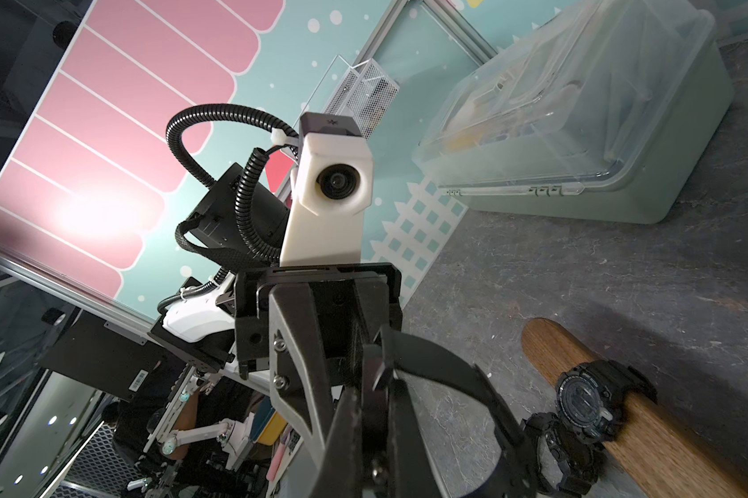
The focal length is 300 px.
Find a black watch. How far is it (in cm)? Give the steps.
Pixel: (592, 388)
Opposite edges: (567, 425), (631, 367)
Span in pixels = √((631 − 567)² + (425 − 367)²) = 86 px
Physical span ≈ 7.4 cm
Distance = focal length × physical span ÷ span in pixels = 300 × 7.4 ÷ 86 = 25.8 cm
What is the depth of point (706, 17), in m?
0.326
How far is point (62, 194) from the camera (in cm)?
67.1
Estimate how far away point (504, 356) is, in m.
0.461
